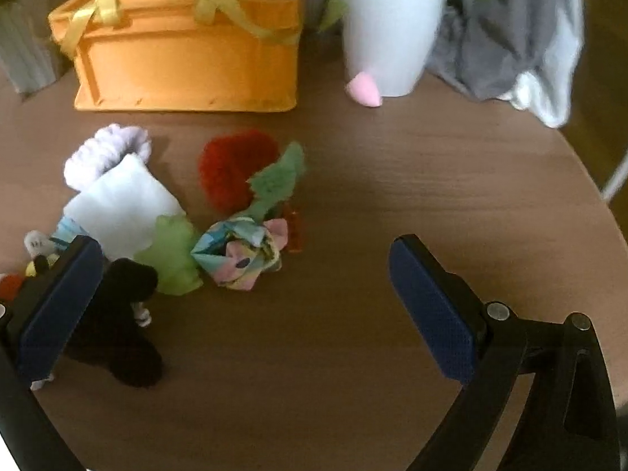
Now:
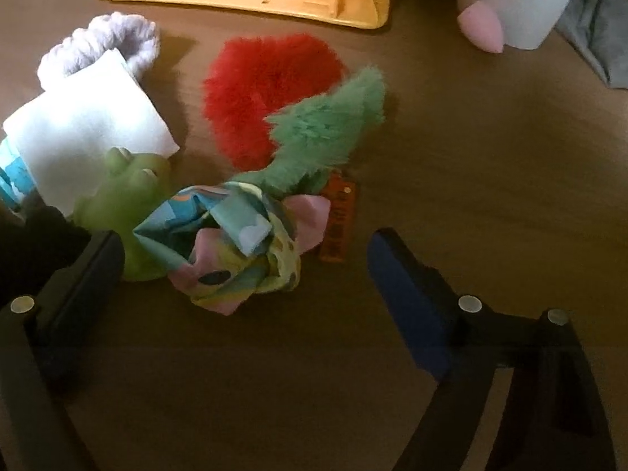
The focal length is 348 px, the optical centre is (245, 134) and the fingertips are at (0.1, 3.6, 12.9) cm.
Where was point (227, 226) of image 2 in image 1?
[244, 235]
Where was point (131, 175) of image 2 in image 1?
[177, 226]
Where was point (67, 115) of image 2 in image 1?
[111, 201]
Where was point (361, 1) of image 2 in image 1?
[279, 94]
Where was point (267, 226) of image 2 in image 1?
[263, 232]
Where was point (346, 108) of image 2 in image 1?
[286, 167]
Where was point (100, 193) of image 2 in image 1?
[156, 242]
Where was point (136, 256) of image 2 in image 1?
[189, 273]
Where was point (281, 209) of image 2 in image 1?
[264, 226]
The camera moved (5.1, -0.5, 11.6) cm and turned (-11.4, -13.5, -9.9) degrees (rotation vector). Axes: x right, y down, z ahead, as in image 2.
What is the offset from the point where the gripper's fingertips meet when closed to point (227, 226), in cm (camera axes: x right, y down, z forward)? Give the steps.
In image 1: (244, 235)
Lens distortion: small
Without the rotation = (244, 235) rotated by (11.4, 13.5, 9.9) degrees = (314, 170)
Parallax in x = 314 - 227 = 87 px
Pixels from centre = 314 - 245 = 69 px
Depth = (focal length * move right - pixels from centre * move ahead) / parallax = (348 * 5.1 - 69 * 11.6) / 87 = (1774.8 - 800.4) / 87 = 974.4 / 87 = 11.2 cm
Right of the camera = (x - centre x) * depth / focal length = (227 - 245) * 11.2 / 348 = -0.6 cm
Down from the camera = (y - centre y) * depth / focal length = (226 - 134) * 11.2 / 348 = 3.0 cm
Offset = (right, down, depth) - fingertips = (-0.6, 3.0, 11.2) - (0.1, 3.6, 12.9) = (-0.7, -0.6, -1.7) cm
Would the fingertips close on that exact spot? maybe
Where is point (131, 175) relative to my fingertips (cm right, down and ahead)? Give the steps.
In image 1: (177, 226)
Lens distortion: small
Without the rotation = (177, 226) rotated by (11.4, 13.5, 9.9) degrees = (252, 148)
Parallax in x = 252 - 131 = 121 px
Pixels from centre = 252 - 245 = 7 px
Depth = (focal length * move right - pixels from centre * move ahead) / parallax = (348 * 5.1 - 7 * 11.6) / 121 = (1774.8 - 81.2) / 121 = 1693.6 / 121 = 14.0 cm
Right of the camera: about -4.8 cm
Down from the camera: about 1.7 cm
Offset = (right, down, depth) - fingertips = (-4.8, 1.7, 14.0) - (0.1, 3.6, 12.9) = (-4.9, -1.9, 1.1) cm
Would the fingertips close on that exact spot? no
